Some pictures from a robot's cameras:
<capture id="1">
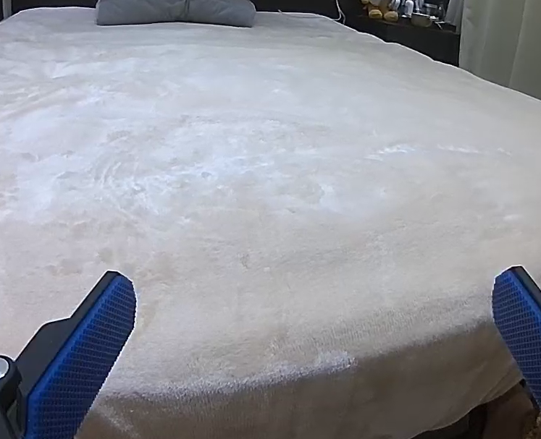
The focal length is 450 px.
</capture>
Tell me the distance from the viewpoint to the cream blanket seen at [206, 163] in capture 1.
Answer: About 463 millimeters from the camera.
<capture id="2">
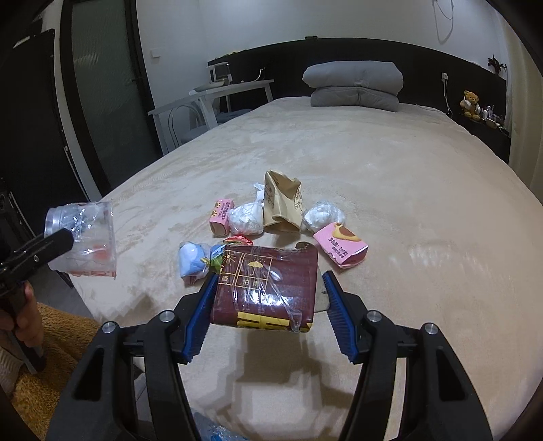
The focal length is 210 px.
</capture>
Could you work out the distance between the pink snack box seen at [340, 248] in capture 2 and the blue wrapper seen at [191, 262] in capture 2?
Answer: Around 176 millimeters.
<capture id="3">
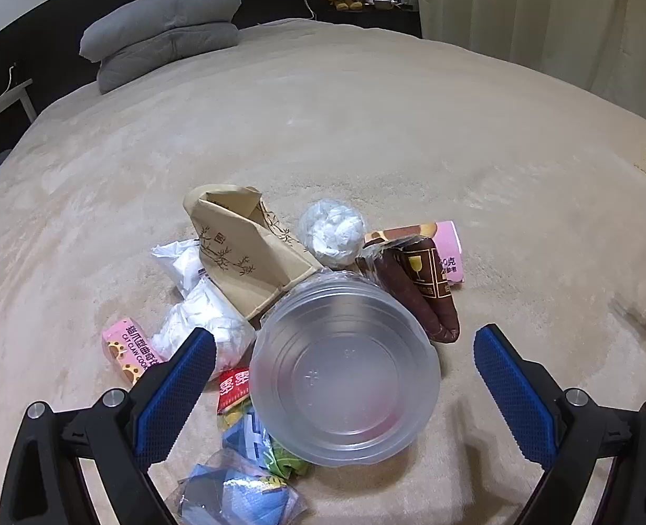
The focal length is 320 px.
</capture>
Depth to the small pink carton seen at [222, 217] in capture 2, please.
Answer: Somewhere near 310 millimeters.
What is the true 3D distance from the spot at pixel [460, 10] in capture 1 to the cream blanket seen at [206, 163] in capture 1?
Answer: About 2277 millimeters, straight-line.
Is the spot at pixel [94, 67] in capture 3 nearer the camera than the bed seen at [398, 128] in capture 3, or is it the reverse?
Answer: The bed seen at [398, 128] in capture 3.
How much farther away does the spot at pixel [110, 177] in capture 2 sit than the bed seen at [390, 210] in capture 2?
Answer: The spot at pixel [110, 177] in capture 2 is farther by 847 millimeters.
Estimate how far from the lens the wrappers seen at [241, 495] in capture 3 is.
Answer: Looks like 107 millimeters.
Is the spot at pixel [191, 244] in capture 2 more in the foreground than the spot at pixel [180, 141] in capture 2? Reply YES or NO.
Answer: YES
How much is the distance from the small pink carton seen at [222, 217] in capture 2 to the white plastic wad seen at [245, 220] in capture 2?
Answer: 46 millimeters
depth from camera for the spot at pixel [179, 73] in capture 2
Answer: It's roughly 1395 millimeters from the lens.
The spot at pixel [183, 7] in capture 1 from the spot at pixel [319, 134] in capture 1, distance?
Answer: Straight line: 1224 millimeters.
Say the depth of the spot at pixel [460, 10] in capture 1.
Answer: 2121 millimeters or so.
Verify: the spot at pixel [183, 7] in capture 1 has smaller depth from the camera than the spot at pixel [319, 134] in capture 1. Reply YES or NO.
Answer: NO
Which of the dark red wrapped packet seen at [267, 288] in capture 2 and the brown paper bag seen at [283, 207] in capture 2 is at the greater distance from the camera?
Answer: I'd go with the brown paper bag.
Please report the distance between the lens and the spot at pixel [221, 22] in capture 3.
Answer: Close to 1029 millimeters.
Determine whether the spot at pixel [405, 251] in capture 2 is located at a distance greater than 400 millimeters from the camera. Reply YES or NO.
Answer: NO
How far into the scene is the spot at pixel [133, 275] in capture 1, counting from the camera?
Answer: Around 310 millimeters.
